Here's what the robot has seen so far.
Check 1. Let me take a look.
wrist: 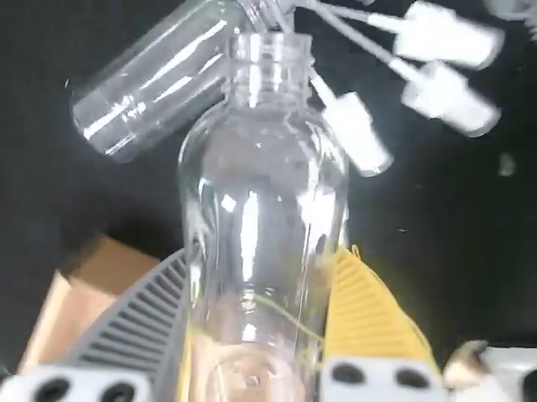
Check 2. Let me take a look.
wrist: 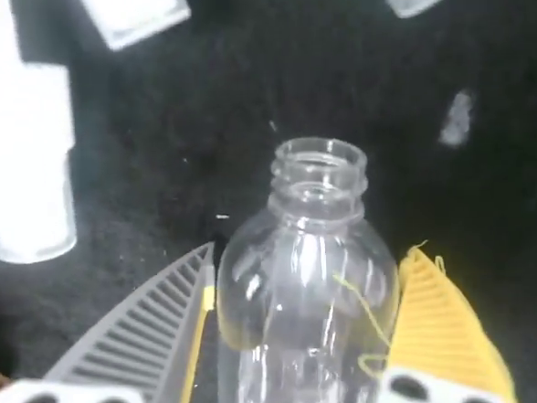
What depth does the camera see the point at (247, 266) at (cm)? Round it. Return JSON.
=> {"value_cm": 10}
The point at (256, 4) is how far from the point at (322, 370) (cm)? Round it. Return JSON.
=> {"value_cm": 9}
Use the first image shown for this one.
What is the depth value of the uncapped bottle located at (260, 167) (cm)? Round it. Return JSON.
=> {"value_cm": 11}
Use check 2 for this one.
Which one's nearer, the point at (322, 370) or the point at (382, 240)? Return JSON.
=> {"value": "point at (322, 370)"}
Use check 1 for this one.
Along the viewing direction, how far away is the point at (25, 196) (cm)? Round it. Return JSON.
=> {"value_cm": 25}
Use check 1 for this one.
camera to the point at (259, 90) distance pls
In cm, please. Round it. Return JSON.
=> {"value_cm": 11}
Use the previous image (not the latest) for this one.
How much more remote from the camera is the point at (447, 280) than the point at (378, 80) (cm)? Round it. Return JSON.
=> {"value_cm": 4}
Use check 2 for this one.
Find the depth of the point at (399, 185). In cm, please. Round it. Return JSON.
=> {"value_cm": 12}
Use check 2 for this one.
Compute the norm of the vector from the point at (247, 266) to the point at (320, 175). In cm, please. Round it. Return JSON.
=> {"value_cm": 3}
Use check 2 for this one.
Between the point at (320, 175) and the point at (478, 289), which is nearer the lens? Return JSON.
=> {"value": "point at (320, 175)"}
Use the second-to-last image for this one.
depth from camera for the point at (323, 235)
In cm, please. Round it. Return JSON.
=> {"value_cm": 13}
